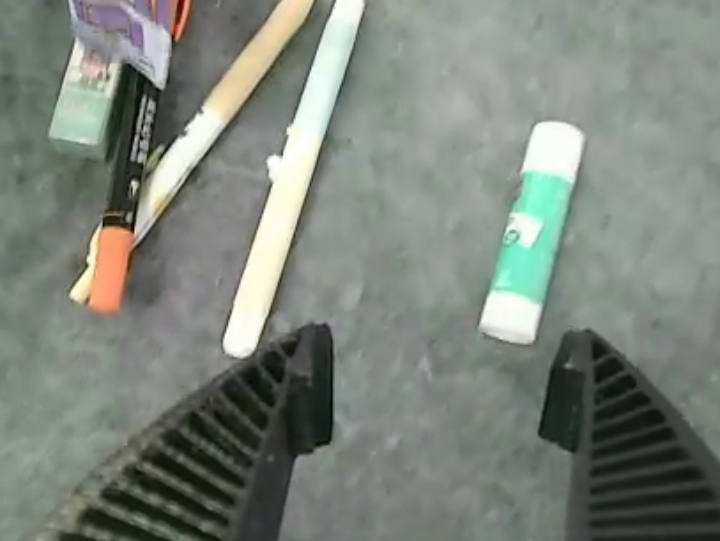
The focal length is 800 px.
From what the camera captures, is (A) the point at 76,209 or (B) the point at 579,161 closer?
(A) the point at 76,209

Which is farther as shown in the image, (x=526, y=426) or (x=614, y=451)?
(x=526, y=426)

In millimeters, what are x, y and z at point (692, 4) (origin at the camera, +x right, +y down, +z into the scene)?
(143, -114, 331)

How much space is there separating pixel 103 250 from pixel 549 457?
164 millimetres

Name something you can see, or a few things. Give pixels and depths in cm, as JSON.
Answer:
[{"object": "glue stick", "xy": [533, 232], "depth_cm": 27.8}, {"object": "marker", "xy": [131, 158], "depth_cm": 26.2}, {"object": "pale highlighter", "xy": [291, 174], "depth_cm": 27.7}, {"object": "yellow pen", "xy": [243, 87], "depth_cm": 28.4}]

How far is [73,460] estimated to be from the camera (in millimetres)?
257

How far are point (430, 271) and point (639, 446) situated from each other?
7.34 inches

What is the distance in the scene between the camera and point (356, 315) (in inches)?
11.01

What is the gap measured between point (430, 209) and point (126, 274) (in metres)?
0.108

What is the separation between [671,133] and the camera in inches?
12.40

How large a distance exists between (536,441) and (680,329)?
0.072 metres

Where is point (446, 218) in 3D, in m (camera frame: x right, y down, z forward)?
(0.032, -0.019, 0.292)

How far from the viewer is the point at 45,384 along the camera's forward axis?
26.0 cm

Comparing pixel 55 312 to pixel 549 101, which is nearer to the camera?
pixel 55 312

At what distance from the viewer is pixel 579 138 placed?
293 mm

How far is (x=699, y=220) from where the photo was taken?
309 mm

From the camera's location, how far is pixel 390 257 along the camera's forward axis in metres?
0.286

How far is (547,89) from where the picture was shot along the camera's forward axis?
0.311m
